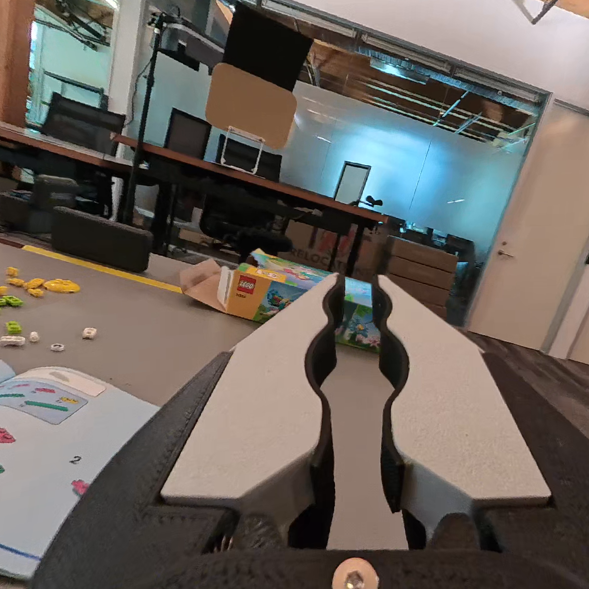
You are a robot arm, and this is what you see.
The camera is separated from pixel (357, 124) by 380 cm.
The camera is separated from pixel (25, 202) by 63 cm.
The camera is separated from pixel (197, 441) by 8 cm.
